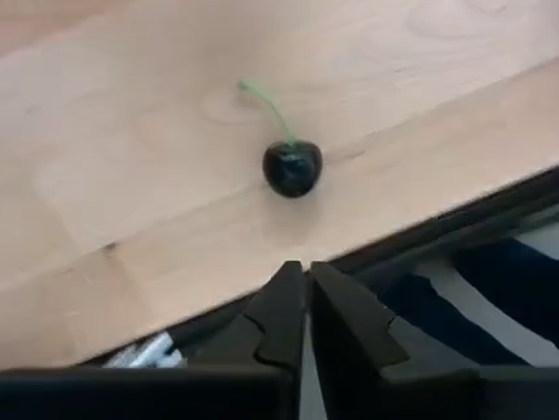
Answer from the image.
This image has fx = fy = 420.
Is the dark cherry inside 4 inches of the manipulator's finger tips?
Yes
